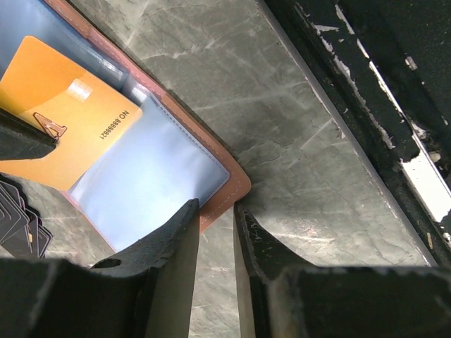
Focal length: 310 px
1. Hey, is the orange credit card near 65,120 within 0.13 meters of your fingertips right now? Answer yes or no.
Yes.
